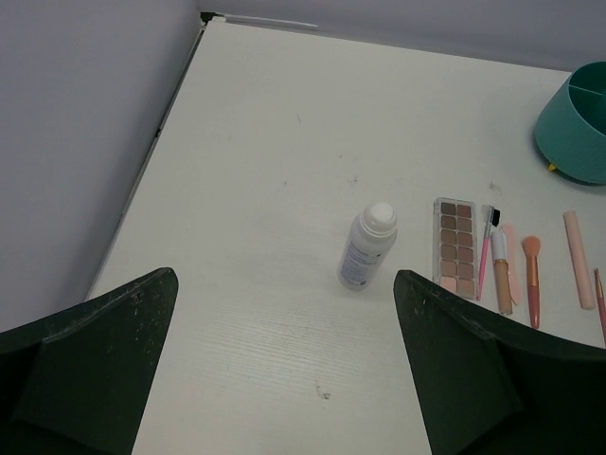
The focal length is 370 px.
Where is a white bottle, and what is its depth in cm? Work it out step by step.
Location: (373, 231)
Endpoints: (348, 240), (388, 251)
Span in pixels = √((388 − 348)² + (251 − 240)²) = 41 px
Actual span ≈ 3.7 cm
Distance = focal length × actual span ÷ span in pixels = 370 × 3.7 ÷ 41 = 33.4 cm
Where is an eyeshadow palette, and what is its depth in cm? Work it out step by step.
Location: (455, 263)
Endpoints: (434, 248), (476, 248)
Span in pixels = 476 − 434 = 42 px
Actual span ≈ 5.3 cm
Distance = focal length × actual span ÷ span in pixels = 370 × 5.3 ÷ 42 = 46.7 cm
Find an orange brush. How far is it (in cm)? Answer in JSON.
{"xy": [531, 244], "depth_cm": 46.4}
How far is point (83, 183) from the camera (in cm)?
44.1
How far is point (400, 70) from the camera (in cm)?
60.0
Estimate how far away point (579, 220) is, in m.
0.49
